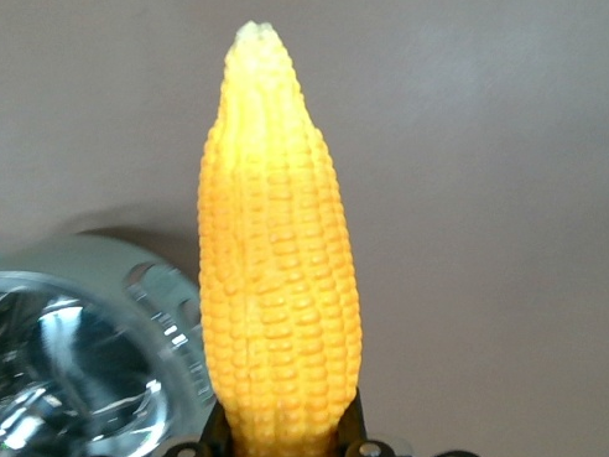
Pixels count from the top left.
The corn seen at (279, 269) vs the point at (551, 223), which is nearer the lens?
the corn seen at (279, 269)
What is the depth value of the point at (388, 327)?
~462 mm
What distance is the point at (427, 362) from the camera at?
~468 mm
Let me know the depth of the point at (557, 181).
~438 mm
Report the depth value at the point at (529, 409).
~477 mm
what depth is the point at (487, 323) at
~462 mm
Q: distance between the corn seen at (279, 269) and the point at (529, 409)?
~462 mm
